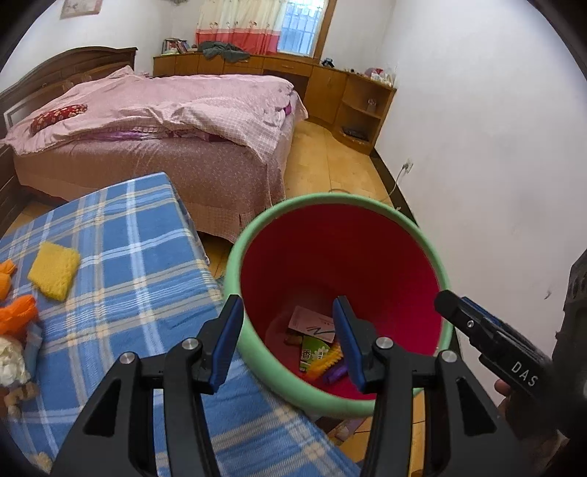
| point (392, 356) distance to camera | 0.067 m |
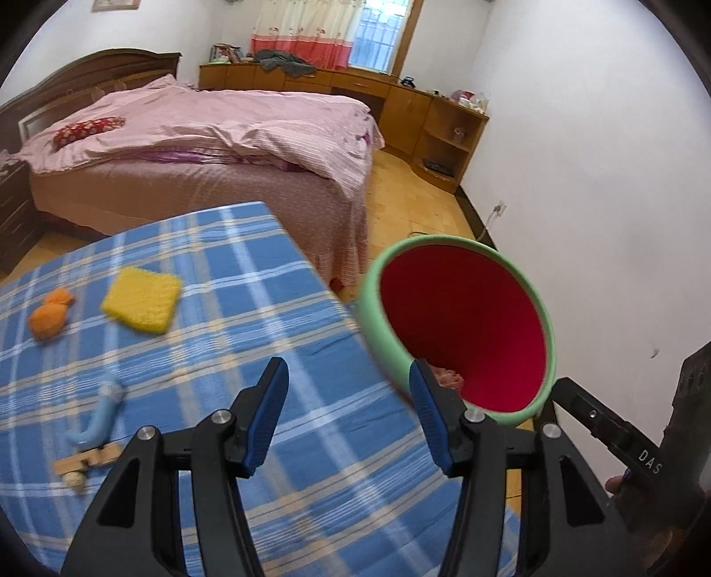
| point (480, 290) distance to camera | 0.360 m |
